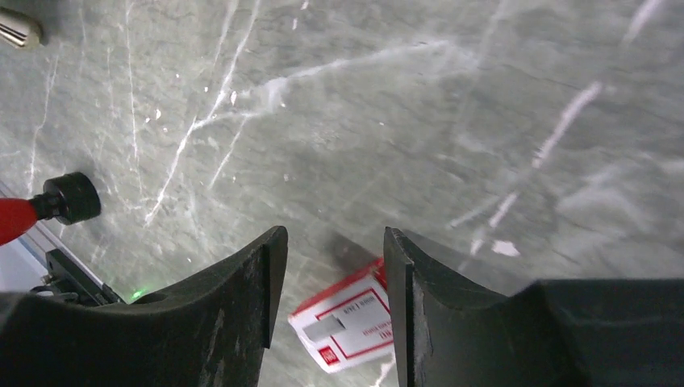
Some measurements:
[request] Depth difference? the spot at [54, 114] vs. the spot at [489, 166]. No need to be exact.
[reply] About 15 centimeters
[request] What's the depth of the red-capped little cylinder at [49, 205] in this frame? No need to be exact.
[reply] About 27 centimeters
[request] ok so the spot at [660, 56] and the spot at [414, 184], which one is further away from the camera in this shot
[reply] The spot at [414, 184]
